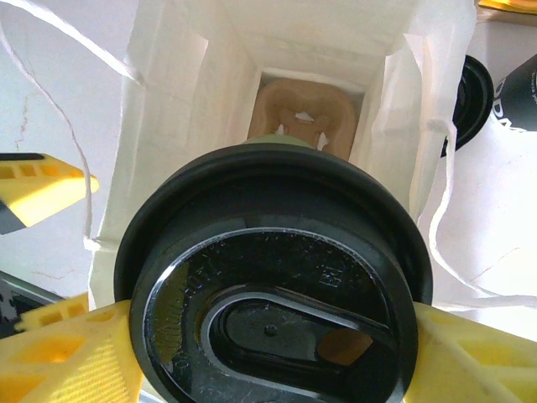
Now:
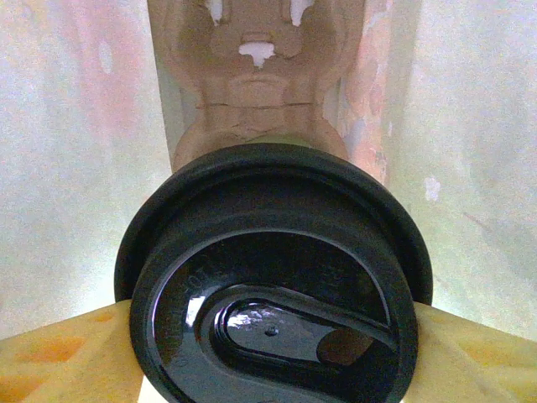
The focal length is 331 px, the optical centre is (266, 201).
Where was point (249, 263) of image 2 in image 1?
moved
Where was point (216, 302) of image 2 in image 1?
moved
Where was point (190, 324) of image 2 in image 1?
moved
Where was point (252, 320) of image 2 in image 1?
moved
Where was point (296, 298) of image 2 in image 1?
moved
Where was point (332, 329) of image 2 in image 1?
moved
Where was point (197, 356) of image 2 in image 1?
moved
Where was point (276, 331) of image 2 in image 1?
moved
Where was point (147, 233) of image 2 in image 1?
on the gripper
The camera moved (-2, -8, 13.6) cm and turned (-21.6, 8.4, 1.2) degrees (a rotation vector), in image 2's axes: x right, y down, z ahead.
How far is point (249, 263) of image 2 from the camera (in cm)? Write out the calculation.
Same point in image 1: it moved, so can't triangulate
Depth: about 7.8 cm
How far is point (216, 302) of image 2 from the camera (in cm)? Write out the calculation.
Same point in image 1: it moved, so can't triangulate
Depth: about 7.9 cm
